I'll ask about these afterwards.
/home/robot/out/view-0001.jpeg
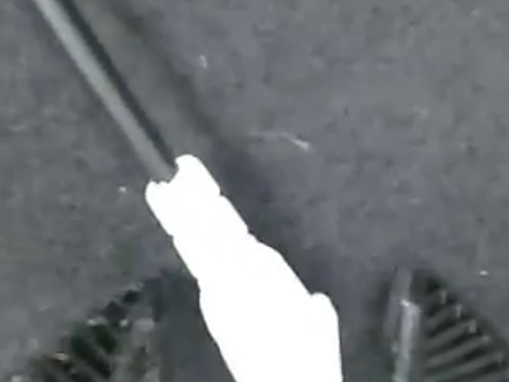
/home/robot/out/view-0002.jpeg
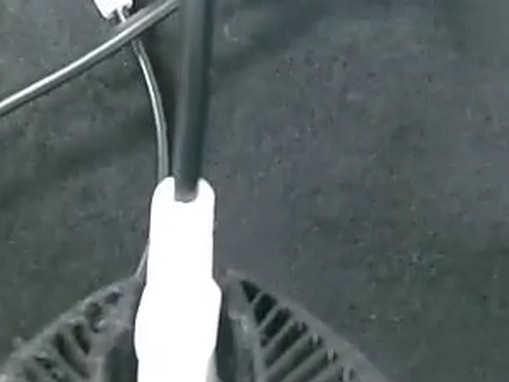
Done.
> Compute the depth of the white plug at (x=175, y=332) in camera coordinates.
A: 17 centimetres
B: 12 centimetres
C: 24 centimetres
B
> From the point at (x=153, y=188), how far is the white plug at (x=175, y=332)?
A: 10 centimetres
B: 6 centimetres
B
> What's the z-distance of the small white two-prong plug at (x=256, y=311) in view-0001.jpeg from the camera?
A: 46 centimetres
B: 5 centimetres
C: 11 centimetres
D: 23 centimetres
C
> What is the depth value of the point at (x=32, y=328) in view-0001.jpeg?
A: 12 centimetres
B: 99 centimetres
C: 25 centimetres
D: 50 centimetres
A
